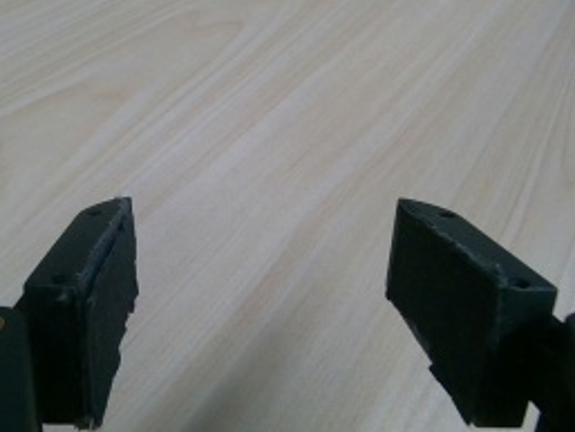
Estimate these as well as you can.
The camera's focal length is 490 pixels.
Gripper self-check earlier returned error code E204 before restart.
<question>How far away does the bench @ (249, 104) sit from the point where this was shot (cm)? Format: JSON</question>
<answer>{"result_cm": 21.0}</answer>
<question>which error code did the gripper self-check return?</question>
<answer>E204</answer>
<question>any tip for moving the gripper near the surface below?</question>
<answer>go slow, don't scrape it</answer>
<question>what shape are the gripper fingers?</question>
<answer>They're chunky, roughly rectangular blocks.</answer>
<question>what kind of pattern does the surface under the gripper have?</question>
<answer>streaky wood grain</answer>
